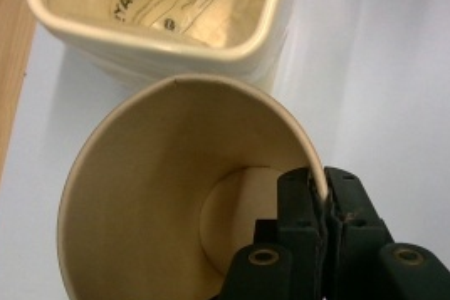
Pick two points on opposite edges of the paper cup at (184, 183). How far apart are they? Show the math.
Physical size ~ 7.6 cm
Endpoints: (67, 288), (276, 102)
Apparent size = sqrt((276 - 67)**2 + (288 - 102)**2) = 280 px
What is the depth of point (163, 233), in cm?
17.0
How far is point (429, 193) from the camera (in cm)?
36.1
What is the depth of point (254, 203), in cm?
19.8
